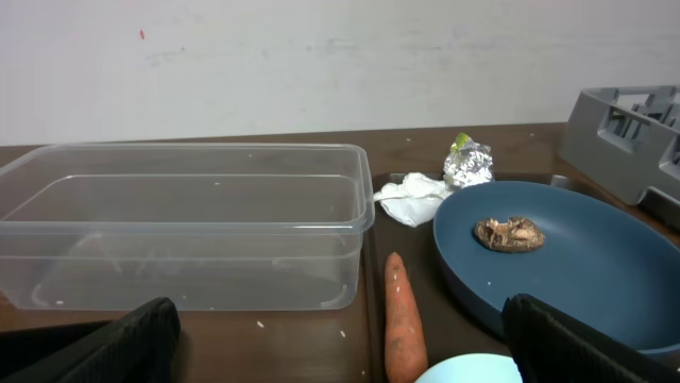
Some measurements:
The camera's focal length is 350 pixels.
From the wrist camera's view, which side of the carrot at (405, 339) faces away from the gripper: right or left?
right
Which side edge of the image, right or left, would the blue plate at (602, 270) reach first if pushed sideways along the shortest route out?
right
